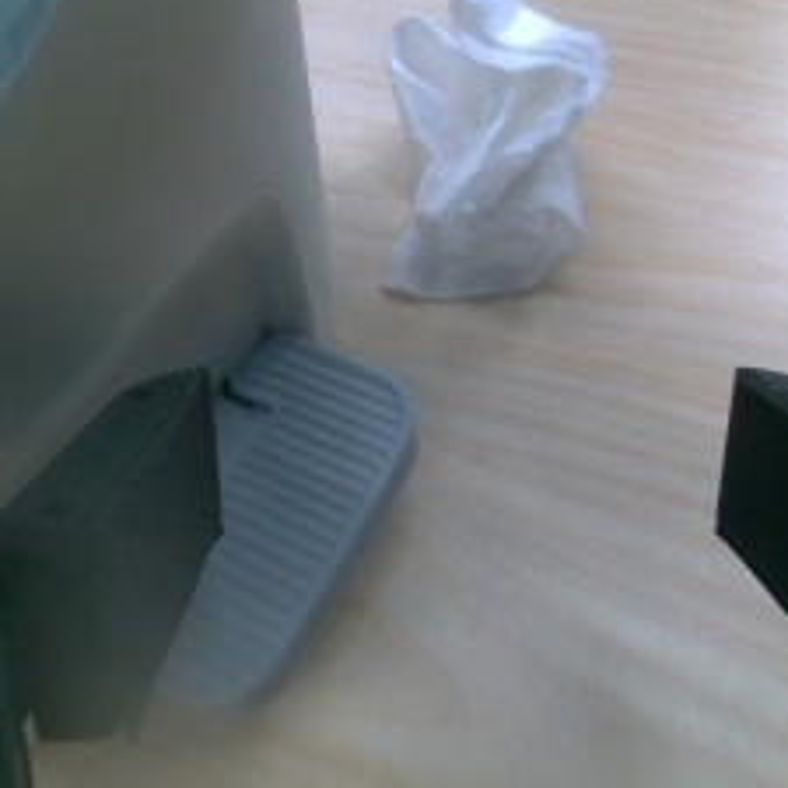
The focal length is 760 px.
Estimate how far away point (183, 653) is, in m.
0.12
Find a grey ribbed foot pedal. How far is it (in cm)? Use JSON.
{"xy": [302, 474], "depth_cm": 13.9}
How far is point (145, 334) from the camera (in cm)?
11.1
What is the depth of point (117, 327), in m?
0.10
